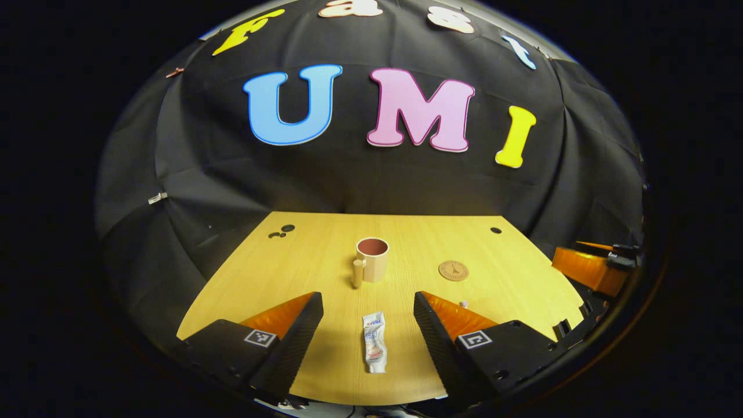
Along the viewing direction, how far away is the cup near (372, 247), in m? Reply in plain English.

Along the camera's viewing axis, the cup near (372, 247) is 0.444 m out.

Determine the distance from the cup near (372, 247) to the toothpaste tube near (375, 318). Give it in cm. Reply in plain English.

The cup near (372, 247) and the toothpaste tube near (375, 318) are 19.4 cm apart.

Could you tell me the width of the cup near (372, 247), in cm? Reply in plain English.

The true width of the cup near (372, 247) is 6.6 cm.

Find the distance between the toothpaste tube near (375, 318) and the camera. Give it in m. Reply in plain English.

The depth of the toothpaste tube near (375, 318) is 0.303 m.

